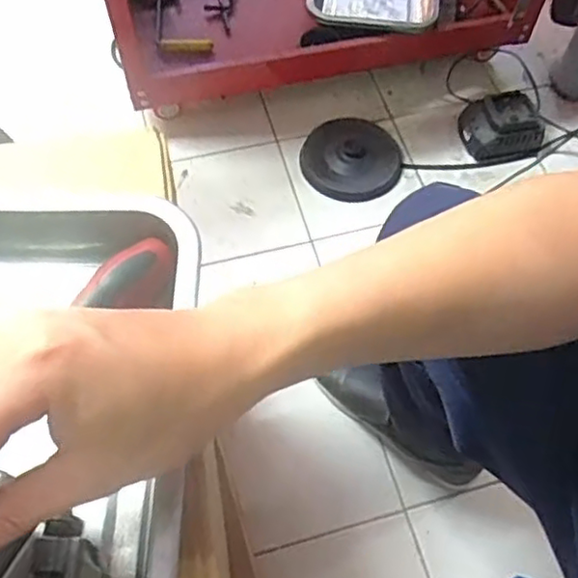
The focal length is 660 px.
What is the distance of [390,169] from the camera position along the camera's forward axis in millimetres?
997

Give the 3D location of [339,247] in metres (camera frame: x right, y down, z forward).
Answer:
(0.074, -0.061, 0.958)

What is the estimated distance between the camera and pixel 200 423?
0.247 meters

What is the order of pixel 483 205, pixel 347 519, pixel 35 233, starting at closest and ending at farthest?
pixel 483 205 → pixel 35 233 → pixel 347 519

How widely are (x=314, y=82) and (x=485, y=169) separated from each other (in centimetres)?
30.5

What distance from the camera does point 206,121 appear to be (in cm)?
103.9

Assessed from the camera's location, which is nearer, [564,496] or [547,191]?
[547,191]

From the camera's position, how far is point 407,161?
3.395 ft

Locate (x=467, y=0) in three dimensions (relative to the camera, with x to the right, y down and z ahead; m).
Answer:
(0.321, -0.518, 1.170)

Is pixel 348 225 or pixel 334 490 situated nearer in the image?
pixel 334 490

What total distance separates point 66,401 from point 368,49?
90.4cm

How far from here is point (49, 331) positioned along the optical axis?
8.88 inches

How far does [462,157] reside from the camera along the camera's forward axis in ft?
3.427

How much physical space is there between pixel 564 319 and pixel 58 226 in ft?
0.957

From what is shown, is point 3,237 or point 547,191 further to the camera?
point 3,237

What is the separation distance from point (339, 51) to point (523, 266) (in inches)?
30.72

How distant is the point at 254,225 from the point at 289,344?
725mm

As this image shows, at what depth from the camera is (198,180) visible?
39.36 inches

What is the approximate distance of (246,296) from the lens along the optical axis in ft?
0.936

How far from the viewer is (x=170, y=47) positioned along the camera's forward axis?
1.041 m

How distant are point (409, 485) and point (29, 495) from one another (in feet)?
2.100

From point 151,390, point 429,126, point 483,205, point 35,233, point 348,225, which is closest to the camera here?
point 151,390

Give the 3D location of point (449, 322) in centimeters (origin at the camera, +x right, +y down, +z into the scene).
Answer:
(7.7, 1.6, 31.3)
